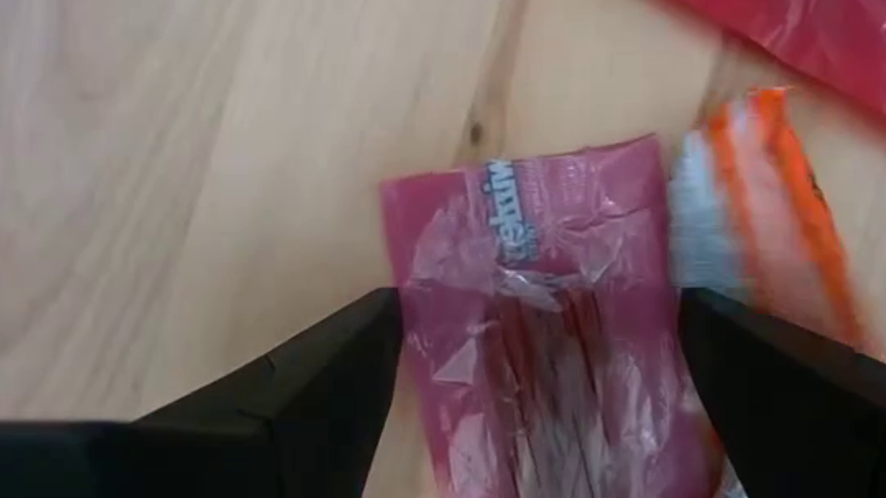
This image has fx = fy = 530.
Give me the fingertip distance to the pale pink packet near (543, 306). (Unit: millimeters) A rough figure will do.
The pale pink packet near (543, 306) is located 7 mm from the end effector's fingertips.
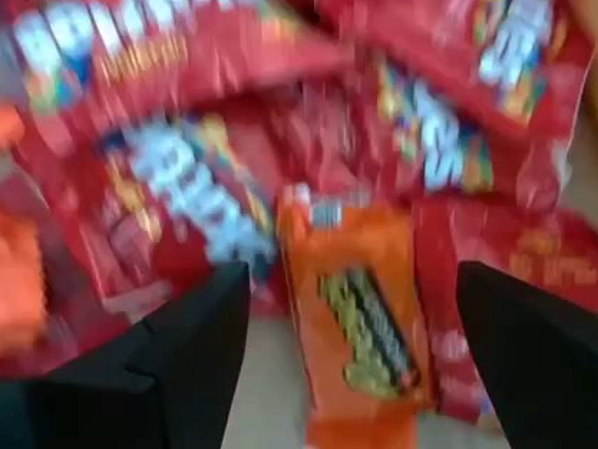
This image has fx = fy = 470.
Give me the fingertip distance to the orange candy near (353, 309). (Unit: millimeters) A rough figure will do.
The orange candy near (353, 309) is located 8 mm from the end effector's fingertips.
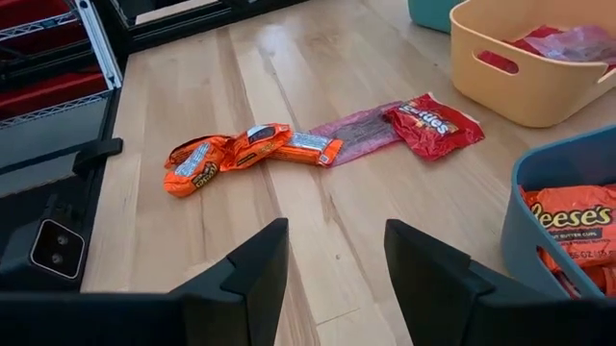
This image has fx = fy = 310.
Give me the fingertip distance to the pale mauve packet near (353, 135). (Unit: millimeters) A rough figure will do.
The pale mauve packet near (353, 135) is located 229 mm from the end effector's fingertips.
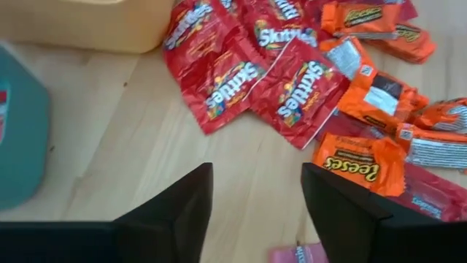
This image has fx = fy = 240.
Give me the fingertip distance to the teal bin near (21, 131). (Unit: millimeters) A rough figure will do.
The teal bin near (21, 131) is located 181 mm from the end effector's fingertips.
